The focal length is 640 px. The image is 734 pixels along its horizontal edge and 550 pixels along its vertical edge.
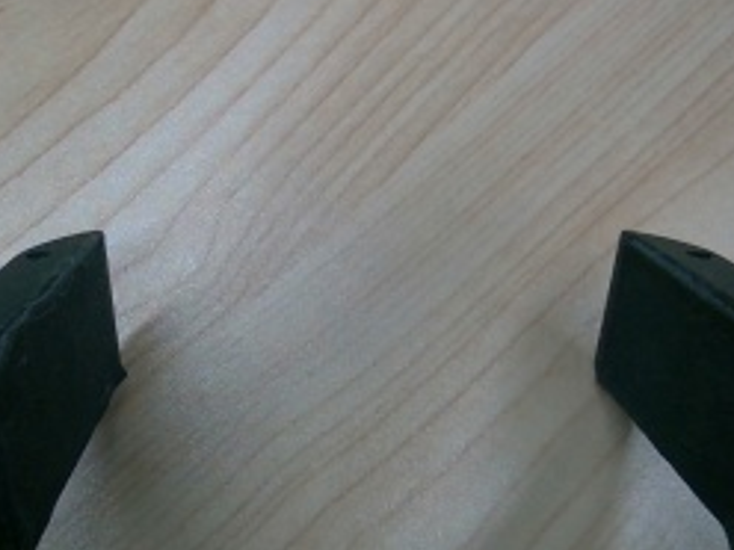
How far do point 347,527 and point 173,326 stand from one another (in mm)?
42

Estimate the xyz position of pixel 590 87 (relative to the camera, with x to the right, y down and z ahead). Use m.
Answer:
(0.044, -0.038, 0.133)

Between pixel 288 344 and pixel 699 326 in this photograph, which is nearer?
pixel 699 326

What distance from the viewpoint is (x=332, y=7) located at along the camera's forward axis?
0.448 feet

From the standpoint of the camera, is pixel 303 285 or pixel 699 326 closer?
pixel 699 326

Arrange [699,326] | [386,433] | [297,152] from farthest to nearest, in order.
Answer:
[297,152], [386,433], [699,326]

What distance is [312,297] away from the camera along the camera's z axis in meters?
0.109

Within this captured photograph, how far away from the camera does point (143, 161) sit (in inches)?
4.62

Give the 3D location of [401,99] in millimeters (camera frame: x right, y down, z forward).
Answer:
(6, -34, 128)

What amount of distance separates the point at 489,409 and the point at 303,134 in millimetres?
61

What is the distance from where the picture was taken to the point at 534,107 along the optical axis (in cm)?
13.0

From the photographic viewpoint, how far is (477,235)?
116 millimetres

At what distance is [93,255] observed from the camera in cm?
8.5

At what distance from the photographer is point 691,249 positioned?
0.291ft

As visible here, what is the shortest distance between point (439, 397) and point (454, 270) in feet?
0.075

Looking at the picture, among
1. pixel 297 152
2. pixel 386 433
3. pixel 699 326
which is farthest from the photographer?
pixel 297 152

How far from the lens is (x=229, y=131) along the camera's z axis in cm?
12.1

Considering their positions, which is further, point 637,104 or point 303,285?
point 637,104

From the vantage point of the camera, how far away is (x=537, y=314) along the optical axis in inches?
4.36

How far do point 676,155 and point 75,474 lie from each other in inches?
4.76

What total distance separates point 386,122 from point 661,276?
6.1 centimetres

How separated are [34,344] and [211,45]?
3.26 inches

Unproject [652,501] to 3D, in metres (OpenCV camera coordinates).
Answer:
(0.043, 0.034, 0.099)
